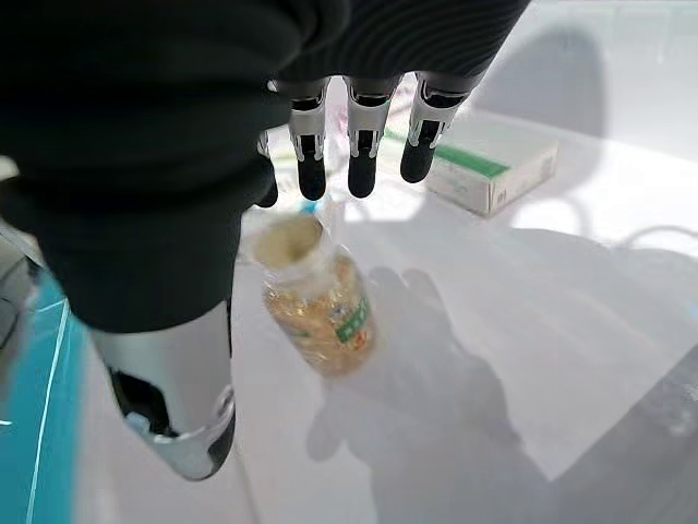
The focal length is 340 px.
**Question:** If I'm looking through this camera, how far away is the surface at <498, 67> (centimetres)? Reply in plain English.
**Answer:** Relative to the camera, the surface at <498, 67> sits at a depth of 35.5 cm.

